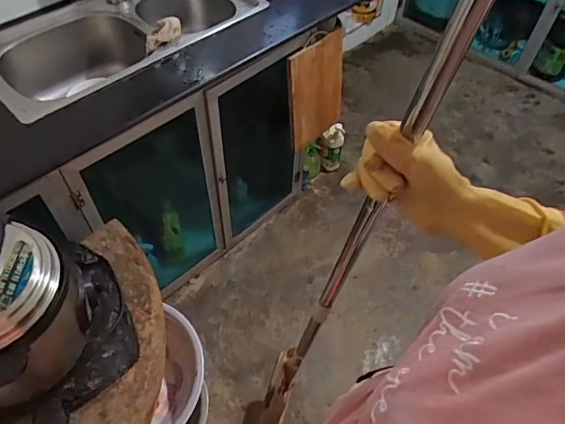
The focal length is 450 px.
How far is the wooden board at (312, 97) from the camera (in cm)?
141.8
